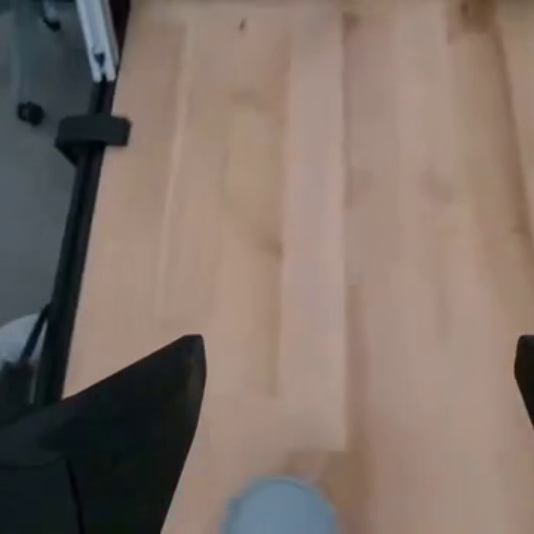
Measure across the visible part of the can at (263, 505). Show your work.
Actual size: about 5.5 cm
Opposite edges: (227, 505), (331, 505)
Size in pixels = 331 - 227 = 104 px
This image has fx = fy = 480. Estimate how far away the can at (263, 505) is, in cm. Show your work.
Depth = focal length * actual size / size in pixels = 480 * 5.5 / 104 = 25.4 cm
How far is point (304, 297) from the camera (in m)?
0.345
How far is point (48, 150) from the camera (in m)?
1.402
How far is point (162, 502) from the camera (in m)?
0.083
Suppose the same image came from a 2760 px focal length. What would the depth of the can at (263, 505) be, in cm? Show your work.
Depth = focal length * actual size / size in pixels = 2760 * 5.5 / 104 = 146.0 cm
